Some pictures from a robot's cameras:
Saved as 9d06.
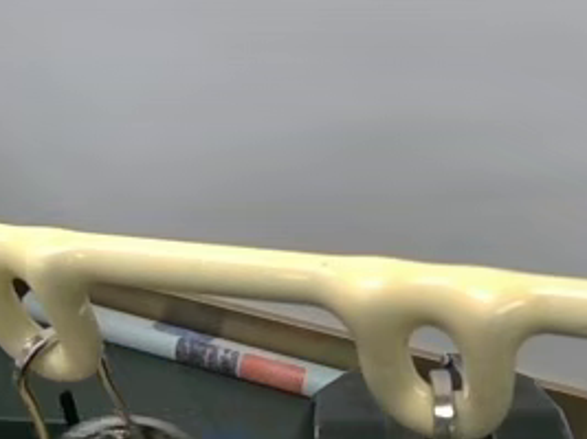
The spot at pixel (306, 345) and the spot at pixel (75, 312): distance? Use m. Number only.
1.094
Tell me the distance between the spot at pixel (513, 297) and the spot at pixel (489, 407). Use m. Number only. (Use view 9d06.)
0.011
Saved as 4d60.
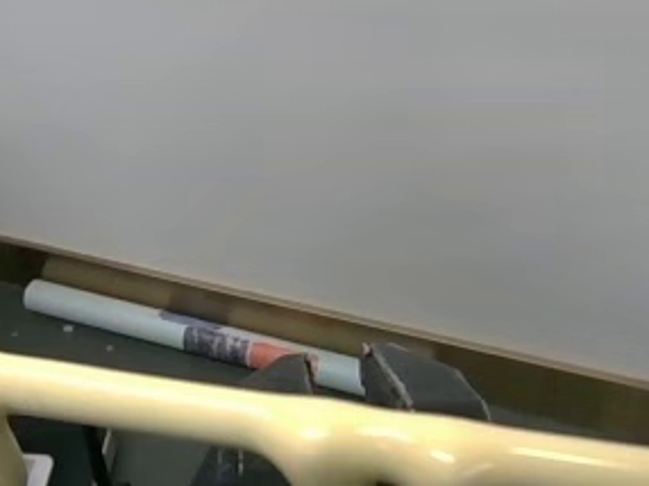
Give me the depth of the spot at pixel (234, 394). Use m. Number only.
0.069
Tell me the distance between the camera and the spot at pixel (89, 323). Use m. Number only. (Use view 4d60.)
1.218
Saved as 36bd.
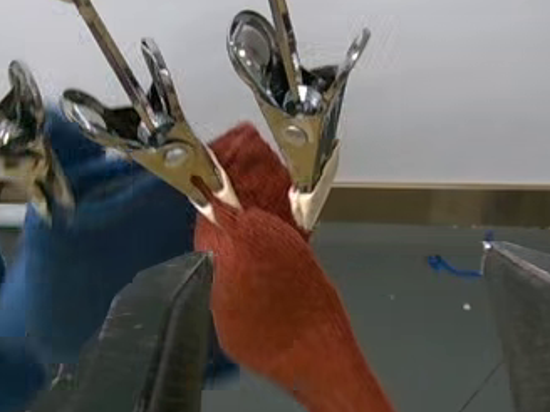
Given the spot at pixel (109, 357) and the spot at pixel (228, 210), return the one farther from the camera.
spot at pixel (228, 210)
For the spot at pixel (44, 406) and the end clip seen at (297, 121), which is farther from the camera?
end clip seen at (297, 121)
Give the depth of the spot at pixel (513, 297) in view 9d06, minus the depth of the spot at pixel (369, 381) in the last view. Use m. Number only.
-0.148
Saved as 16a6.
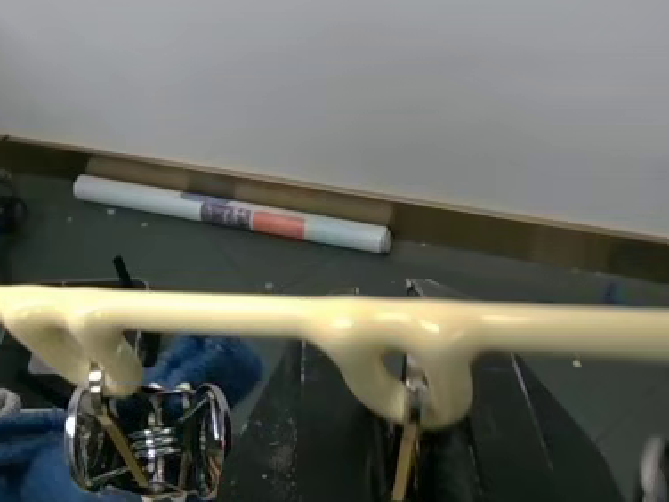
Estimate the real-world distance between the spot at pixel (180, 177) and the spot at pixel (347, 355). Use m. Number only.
1.204
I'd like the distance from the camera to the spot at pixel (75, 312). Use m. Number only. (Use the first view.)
0.087
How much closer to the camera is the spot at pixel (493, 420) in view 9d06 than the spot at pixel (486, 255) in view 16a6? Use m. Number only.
1.065
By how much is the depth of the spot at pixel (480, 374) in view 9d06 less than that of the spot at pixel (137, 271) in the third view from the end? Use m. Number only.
1.153
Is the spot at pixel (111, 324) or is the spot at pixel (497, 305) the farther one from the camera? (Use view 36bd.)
spot at pixel (497, 305)
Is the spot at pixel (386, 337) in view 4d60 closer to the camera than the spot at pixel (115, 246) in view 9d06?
no
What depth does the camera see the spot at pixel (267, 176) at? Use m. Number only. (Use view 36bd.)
0.210
